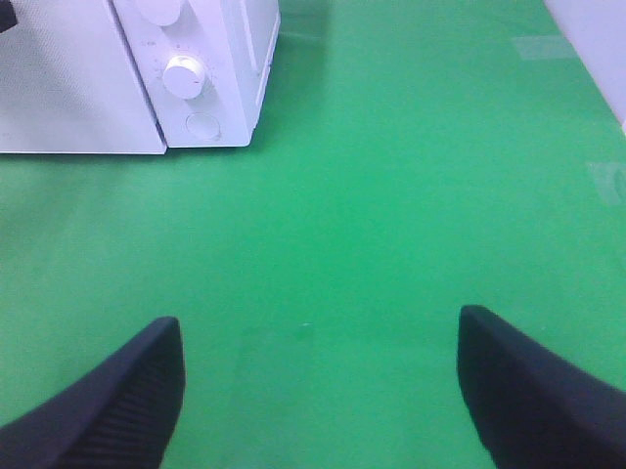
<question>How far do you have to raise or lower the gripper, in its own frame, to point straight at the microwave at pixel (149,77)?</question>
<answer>up: 28 mm</answer>
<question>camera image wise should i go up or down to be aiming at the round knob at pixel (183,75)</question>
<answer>up</answer>
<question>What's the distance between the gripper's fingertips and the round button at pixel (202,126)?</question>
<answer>425 mm</answer>
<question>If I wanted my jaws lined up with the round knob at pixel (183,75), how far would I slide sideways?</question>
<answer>left: 112 mm</answer>
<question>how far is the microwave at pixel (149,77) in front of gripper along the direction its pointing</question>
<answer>388 mm</answer>
